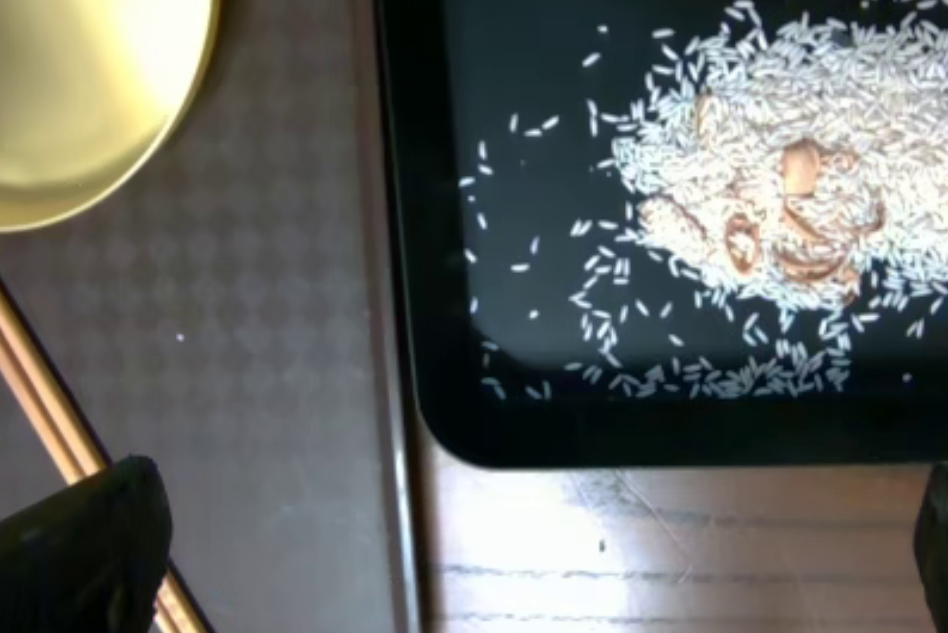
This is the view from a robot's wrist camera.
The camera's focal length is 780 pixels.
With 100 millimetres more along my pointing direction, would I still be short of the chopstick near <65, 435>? Yep.
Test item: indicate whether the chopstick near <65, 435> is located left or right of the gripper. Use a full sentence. With the gripper as reference, the chopstick near <65, 435> sits to the left.
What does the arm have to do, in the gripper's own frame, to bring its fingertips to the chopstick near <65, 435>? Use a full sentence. The fingertips will meet the chopstick near <65, 435> after a gripper-frame move of 191 millimetres to the left, 130 millimetres down and 179 millimetres forward.
